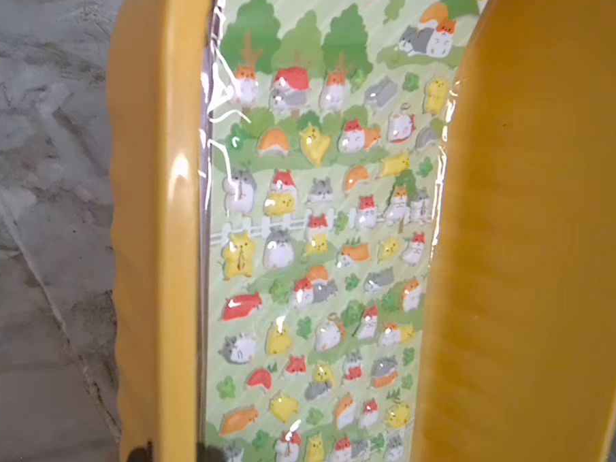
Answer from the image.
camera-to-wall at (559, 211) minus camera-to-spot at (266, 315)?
around 3.1 cm
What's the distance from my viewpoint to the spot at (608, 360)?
around 17.0 cm
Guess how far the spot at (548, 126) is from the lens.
around 16.8 cm
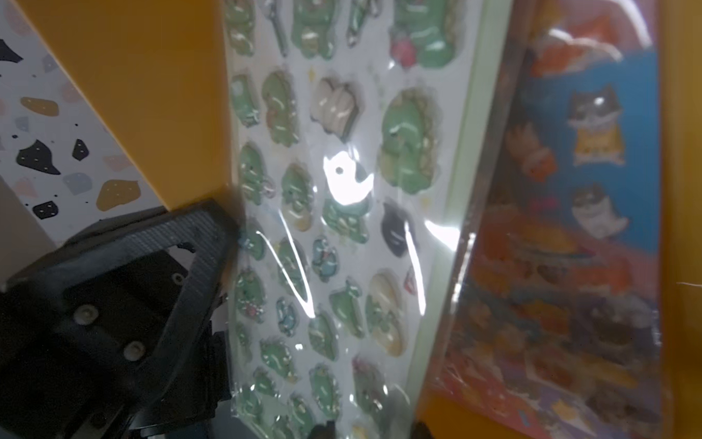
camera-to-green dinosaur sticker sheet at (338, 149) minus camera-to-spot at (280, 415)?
around -4.4 cm
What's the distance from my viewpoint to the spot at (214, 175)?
around 13.0 cm
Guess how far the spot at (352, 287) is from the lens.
around 9.4 cm
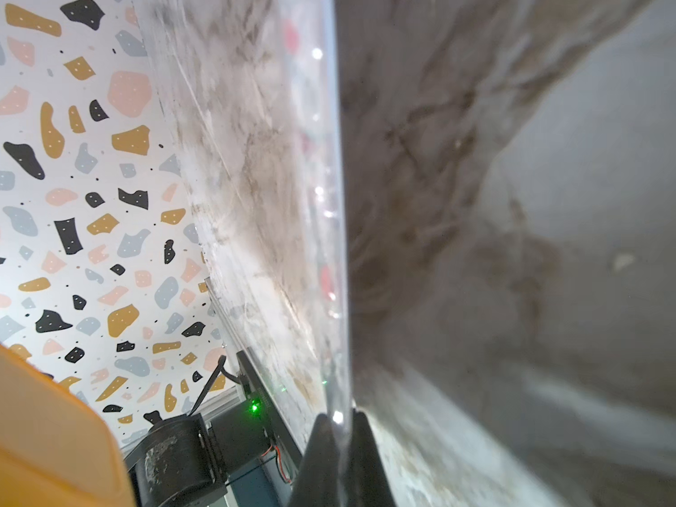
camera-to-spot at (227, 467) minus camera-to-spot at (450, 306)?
around 25.0 cm
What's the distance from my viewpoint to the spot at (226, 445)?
around 34.1 cm
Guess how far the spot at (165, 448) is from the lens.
around 31.3 cm
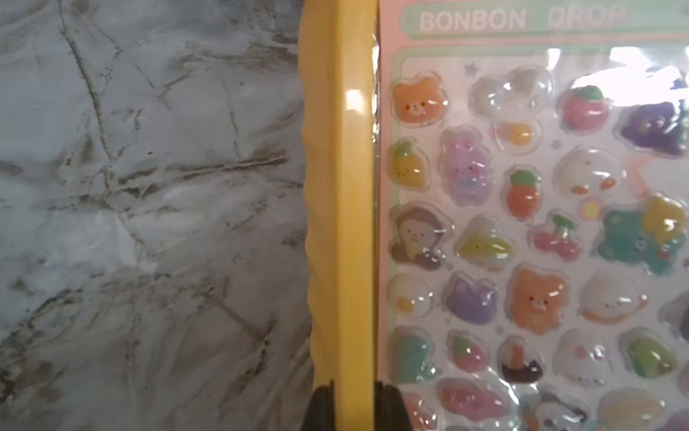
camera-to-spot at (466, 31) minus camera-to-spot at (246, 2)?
around -14.8 cm
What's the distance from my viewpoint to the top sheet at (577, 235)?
around 10.5 cm
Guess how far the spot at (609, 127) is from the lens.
around 9.3 cm
